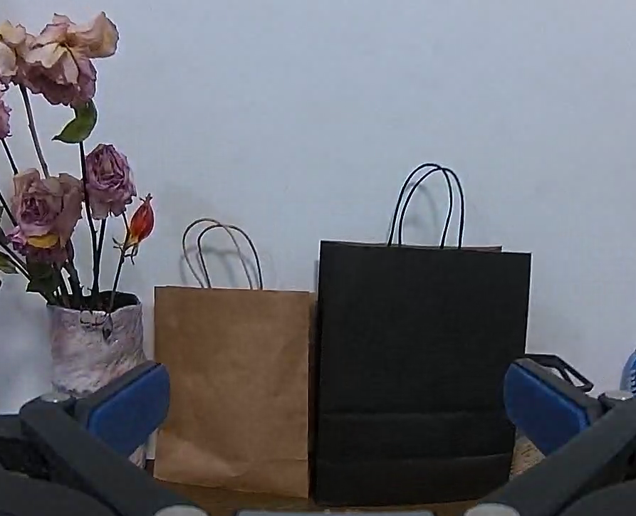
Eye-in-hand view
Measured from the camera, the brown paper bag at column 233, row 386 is 64.8 cm away.
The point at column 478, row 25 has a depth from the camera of 68.3 cm.
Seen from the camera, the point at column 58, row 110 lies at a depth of 67.2 cm.
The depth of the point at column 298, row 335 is 64.6 cm.
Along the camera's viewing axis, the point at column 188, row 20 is 66.9 cm out.
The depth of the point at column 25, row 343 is 70.3 cm.
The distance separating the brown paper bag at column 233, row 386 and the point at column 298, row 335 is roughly 10.5 cm.
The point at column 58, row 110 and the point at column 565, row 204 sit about 74.4 cm from each other.
